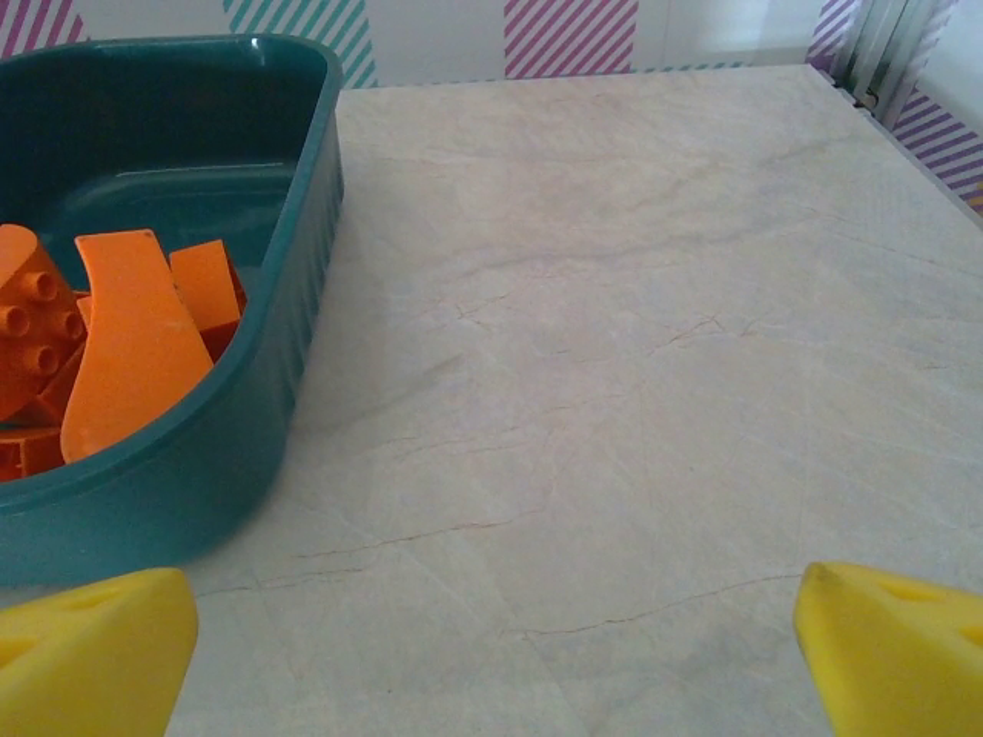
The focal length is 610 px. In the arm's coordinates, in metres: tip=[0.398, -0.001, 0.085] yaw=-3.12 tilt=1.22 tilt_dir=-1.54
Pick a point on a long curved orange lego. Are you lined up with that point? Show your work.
Long curved orange lego: at (145, 360)
Where the gripper would land if lowered vertically: (499, 723)
Offset right in the picture ≈ -0.087 m
Offset up in the picture ≈ 0.067 m
Picture right, in the arm's axes = (cos(yaw), sin(yaw)) = (cos(-3.12), sin(-3.12)) = (-1.000, -0.022)
Picture up, in the arm's axes = (-sin(yaw), cos(yaw)) = (0.022, -1.000)
Move = offset right × picture right + offset up × picture up = -0.087 × (-1.000, -0.022) + 0.067 × (0.022, -1.000) = (0.088, -0.065) m
New position = tip + move = (0.398, -0.001) + (0.088, -0.065) = (0.486, -0.066) m
Length of the move = √(0.088² + (-0.065)²) = 0.109 m
Lined up (within 0.02 m)? 0.109 ≥ 0.02, so no
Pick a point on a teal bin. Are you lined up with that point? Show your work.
Teal bin: at (189, 138)
Where the gripper would land if lowered vertically: (499, 723)
Offset right in the picture ≈ -0.149 m
Offset up in the picture ≈ 0.251 m
Picture right, in the arm's axes = (cos(yaw), sin(yaw)) = (cos(-3.12), sin(-3.12)) = (-1.000, -0.022)
Picture up, in the arm's axes = (-sin(yaw), cos(yaw)) = (0.022, -1.000)
Move = offset right × picture right + offset up × picture up = -0.149 × (-1.000, -0.022) + 0.251 × (0.022, -1.000) = (0.155, -0.248) m
New position = tip + move = (0.398, -0.001) + (0.155, -0.248) = (0.553, -0.249) m
Length of the move = √(0.155² + (-0.248)²) = 0.292 m
Lined up (within 0.02 m)? 0.292 ≥ 0.02, so no
